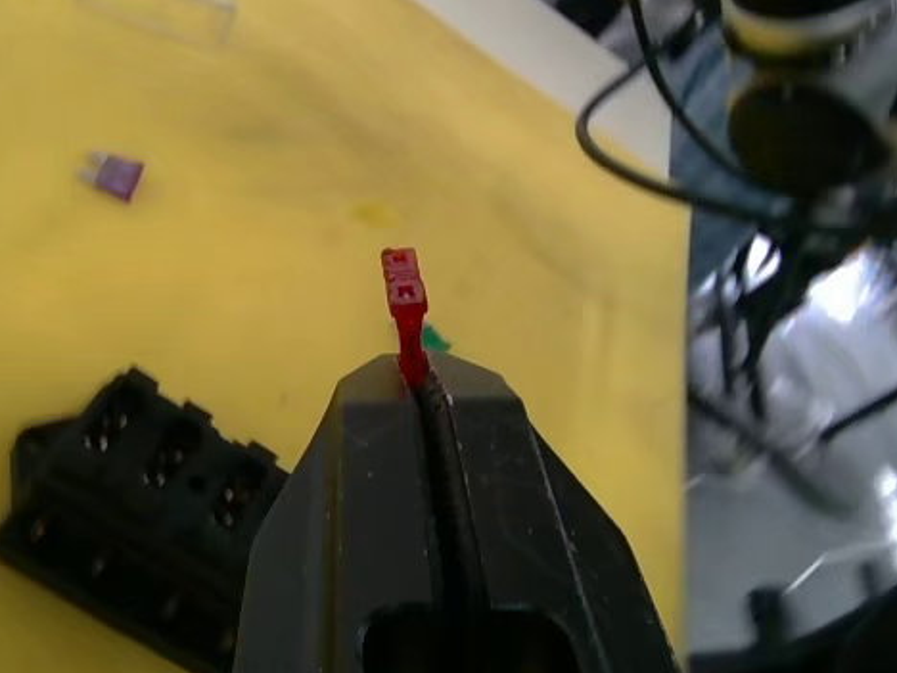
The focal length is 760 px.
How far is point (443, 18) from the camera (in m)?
0.521
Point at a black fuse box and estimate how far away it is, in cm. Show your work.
Location: (138, 510)
Edges: (91, 611), (207, 415)
Apparent size = sqrt((207 - 91)^2 + (611 - 415)^2) = 228 px
True size ≈ 5.0 cm
Distance from the camera = focal length * true size / apparent size = 760 * 5.0 / 228 = 16.7 cm
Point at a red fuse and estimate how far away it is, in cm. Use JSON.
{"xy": [403, 282], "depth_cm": 9.7}
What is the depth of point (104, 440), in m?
0.169
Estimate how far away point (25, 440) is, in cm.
17.9
